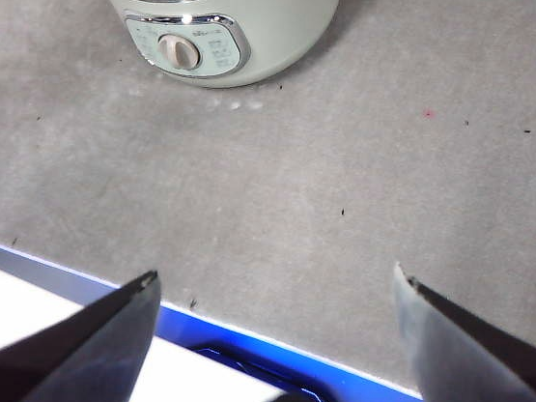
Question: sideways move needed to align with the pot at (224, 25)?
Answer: 5.2 cm left

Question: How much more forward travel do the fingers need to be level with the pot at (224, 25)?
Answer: around 30.3 cm

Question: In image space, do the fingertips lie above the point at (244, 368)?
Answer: yes

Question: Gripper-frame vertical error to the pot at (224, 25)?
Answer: 7.5 cm up

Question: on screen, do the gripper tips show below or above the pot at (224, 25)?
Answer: below

